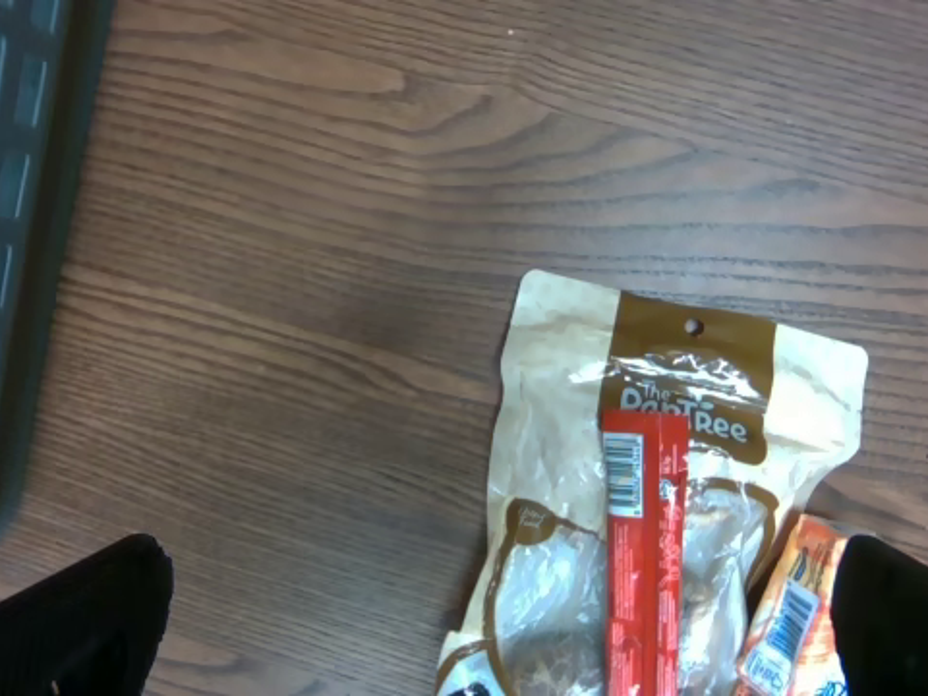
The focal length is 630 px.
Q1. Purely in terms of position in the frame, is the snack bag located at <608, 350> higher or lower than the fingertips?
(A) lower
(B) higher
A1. B

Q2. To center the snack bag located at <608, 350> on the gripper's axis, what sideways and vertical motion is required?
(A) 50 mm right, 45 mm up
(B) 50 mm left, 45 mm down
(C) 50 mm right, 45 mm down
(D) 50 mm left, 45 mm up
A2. C

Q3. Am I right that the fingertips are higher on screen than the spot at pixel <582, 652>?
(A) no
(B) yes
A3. B

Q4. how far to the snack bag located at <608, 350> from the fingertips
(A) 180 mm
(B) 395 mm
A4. A

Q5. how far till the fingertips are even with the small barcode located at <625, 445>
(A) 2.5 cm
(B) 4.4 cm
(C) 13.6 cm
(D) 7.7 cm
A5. C

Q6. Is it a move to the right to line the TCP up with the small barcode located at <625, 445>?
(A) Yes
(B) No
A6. A

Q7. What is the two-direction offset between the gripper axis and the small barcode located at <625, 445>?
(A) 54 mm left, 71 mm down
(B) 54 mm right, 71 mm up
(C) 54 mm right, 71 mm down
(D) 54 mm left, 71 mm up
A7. C

